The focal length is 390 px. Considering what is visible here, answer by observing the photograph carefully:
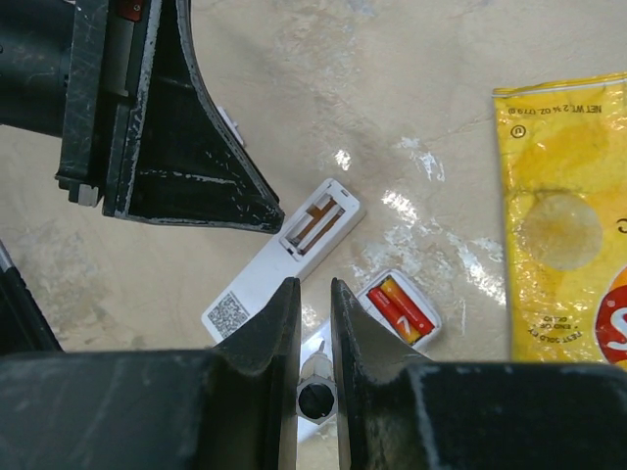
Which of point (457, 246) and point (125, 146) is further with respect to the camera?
point (457, 246)

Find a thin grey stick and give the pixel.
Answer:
(316,399)

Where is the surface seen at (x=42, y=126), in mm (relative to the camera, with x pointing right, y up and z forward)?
(-117, 48, 159)

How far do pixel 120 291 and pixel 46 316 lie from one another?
98 mm

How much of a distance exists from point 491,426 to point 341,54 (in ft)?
1.099

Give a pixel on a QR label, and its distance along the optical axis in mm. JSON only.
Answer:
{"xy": [230, 313], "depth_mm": 288}

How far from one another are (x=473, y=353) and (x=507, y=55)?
21.0 centimetres

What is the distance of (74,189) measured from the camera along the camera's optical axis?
151 mm

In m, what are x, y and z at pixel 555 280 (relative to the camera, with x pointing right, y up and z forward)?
(0.136, -0.023, 0.221)

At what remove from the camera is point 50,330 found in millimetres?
377

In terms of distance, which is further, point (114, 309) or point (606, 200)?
point (114, 309)

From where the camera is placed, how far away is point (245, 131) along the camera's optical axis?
0.338 meters

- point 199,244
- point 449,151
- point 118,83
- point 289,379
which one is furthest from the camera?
point 199,244

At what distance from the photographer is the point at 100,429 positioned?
3.0 centimetres

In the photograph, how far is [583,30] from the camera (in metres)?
0.258

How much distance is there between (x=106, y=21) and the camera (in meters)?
0.137

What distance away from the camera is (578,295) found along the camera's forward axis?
216 mm

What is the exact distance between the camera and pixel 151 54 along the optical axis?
14.7 cm

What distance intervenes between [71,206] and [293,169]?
0.827ft
